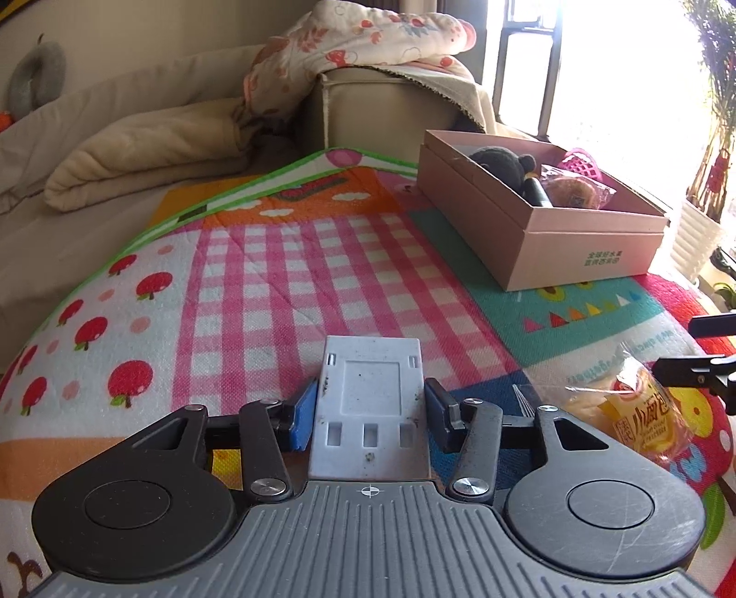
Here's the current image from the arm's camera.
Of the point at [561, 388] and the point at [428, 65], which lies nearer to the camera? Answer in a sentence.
That would be the point at [561, 388].
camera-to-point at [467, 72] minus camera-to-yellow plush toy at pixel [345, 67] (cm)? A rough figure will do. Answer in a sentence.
I don't see any yellow plush toy in this image.
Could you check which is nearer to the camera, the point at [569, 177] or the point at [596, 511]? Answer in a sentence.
The nearer one is the point at [596, 511].
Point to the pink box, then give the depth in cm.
[576, 249], 22 cm
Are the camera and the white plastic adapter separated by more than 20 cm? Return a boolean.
false
